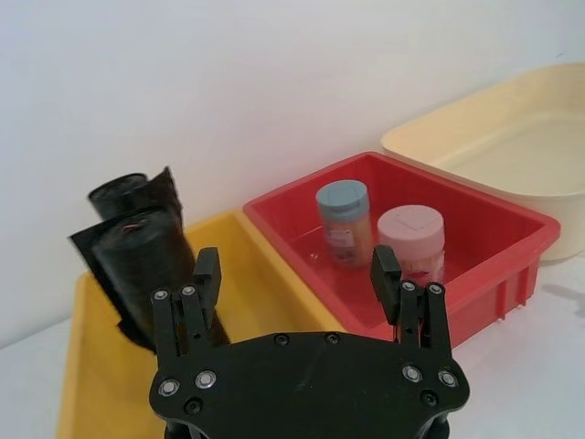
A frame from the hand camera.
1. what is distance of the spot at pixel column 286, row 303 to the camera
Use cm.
Relative to the camera, the spot at pixel column 286, row 303 sits at a depth of 32.0 centimetres.
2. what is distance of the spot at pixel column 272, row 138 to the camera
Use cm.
Relative to the camera, the spot at pixel column 272, row 138 sits at a depth of 46.2 centimetres.
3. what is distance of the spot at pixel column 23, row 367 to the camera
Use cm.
Relative to the camera, the spot at pixel column 23, row 367 sits at a depth of 37.0 centimetres.
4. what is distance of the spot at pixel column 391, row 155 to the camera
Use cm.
Relative to the camera, the spot at pixel column 391, row 155 sits at a depth of 41.5 centimetres.
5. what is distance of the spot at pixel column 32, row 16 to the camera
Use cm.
Relative to the camera, the spot at pixel column 32, row 16 sits at a depth of 32.4 centimetres.
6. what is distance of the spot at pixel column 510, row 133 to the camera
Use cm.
Relative to the camera, the spot at pixel column 510, row 133 sits at a depth of 54.5 centimetres.
